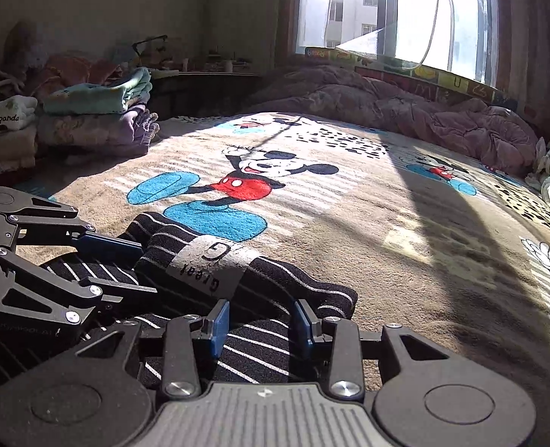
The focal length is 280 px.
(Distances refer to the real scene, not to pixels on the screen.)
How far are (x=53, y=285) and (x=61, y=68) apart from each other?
4.003ft

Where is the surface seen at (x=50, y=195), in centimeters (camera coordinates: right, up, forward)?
(-34.2, 4.9, 33.1)

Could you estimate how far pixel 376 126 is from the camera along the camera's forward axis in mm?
1260

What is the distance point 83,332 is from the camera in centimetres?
10.6

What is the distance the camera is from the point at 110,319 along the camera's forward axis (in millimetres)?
137

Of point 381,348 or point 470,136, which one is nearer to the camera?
point 381,348

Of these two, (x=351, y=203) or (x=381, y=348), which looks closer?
(x=381, y=348)

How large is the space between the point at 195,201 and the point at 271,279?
0.206 metres

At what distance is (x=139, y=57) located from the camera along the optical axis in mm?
1475

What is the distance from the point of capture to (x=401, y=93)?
1.392m

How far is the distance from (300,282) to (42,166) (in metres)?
0.569

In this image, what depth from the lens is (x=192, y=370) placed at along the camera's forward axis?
2.44 inches

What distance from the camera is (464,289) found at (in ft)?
0.759

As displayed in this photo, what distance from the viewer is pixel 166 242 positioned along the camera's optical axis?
0.189 meters

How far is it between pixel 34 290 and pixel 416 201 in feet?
1.566

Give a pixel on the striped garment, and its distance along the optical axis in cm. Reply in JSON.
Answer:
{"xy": [266, 276], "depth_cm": 16.7}

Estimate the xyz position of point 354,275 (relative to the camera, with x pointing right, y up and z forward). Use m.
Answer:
(0.071, -0.045, 0.242)

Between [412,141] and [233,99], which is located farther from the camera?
[233,99]
